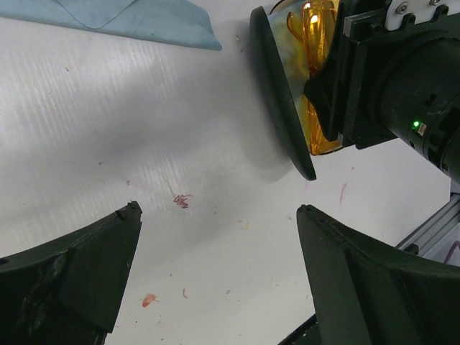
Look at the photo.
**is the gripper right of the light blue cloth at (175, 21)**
Yep

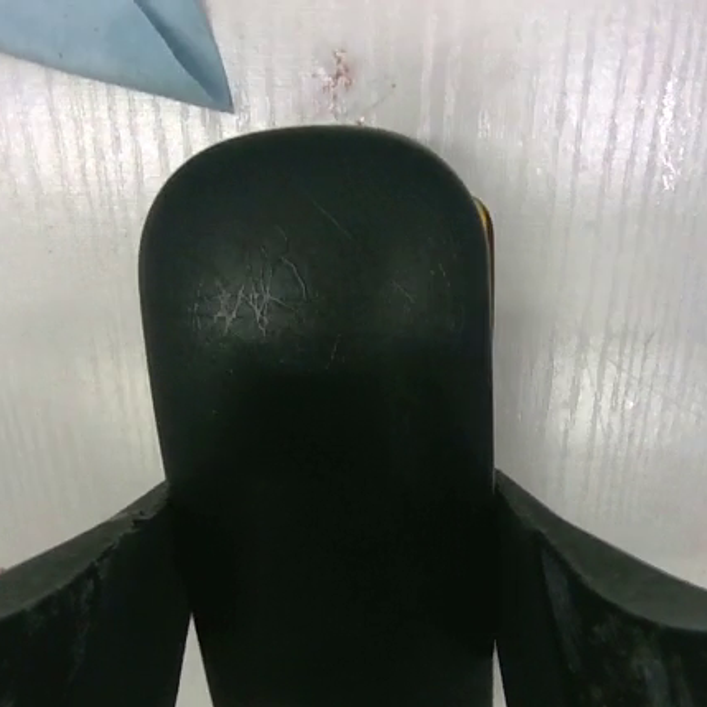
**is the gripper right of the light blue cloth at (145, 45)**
Yep

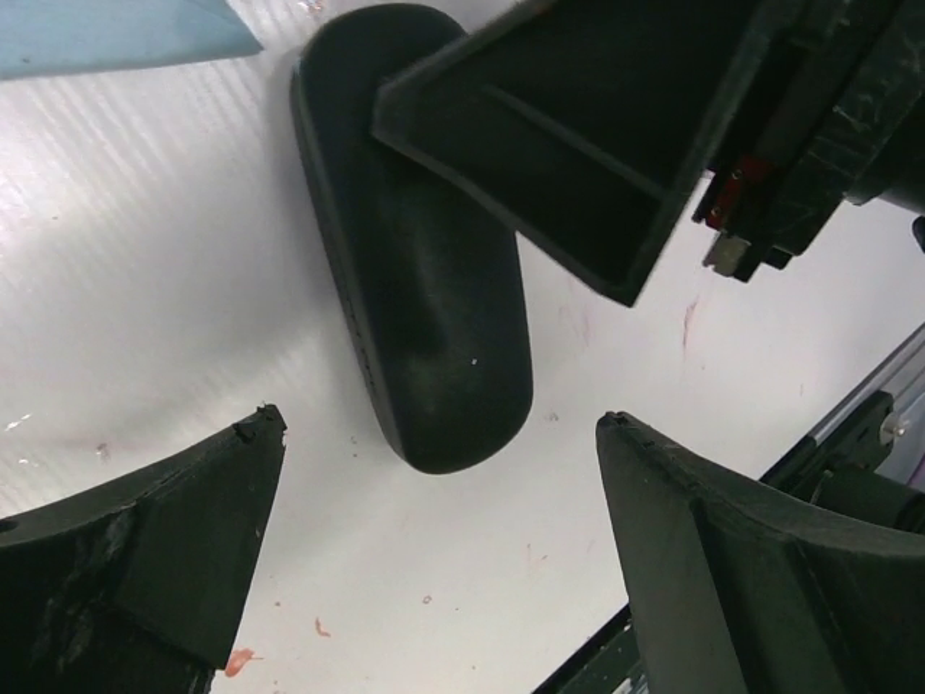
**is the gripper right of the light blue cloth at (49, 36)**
Yep

